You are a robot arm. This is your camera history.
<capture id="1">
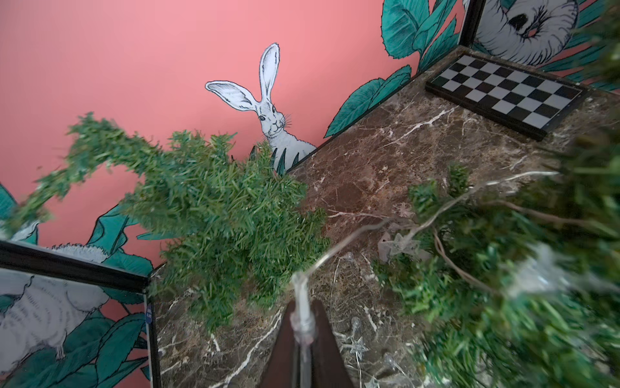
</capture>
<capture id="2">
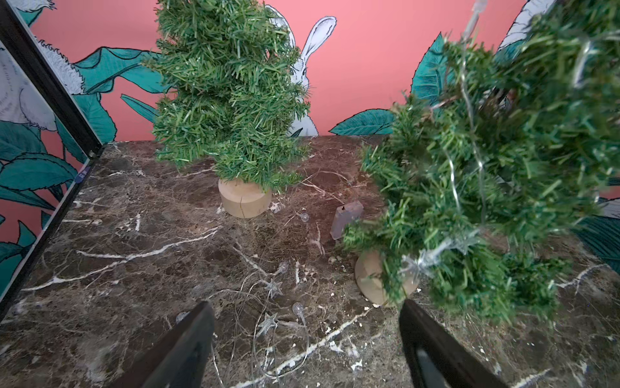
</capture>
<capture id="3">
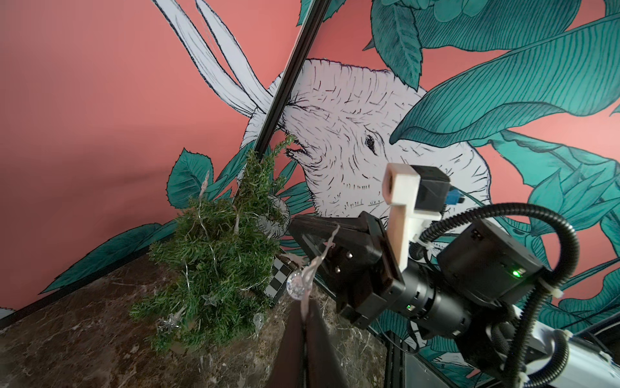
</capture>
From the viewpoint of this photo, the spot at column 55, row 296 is 44.1 cm away.
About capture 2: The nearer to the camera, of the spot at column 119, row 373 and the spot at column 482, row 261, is the spot at column 482, row 261.
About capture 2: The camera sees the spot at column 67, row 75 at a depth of 46.2 cm.
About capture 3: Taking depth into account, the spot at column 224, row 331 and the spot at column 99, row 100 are 38.7 cm apart.
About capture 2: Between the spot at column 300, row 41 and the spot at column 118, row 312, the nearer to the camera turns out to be the spot at column 118, row 312.
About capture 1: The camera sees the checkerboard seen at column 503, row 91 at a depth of 51.1 cm.
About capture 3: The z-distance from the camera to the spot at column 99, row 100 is 33.5 cm.
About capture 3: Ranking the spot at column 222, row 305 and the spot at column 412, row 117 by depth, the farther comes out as the spot at column 412, row 117.
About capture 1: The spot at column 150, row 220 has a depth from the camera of 22.3 cm.
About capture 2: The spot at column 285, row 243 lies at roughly 42.4 cm from the camera.
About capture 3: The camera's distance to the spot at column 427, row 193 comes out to 18.2 cm.
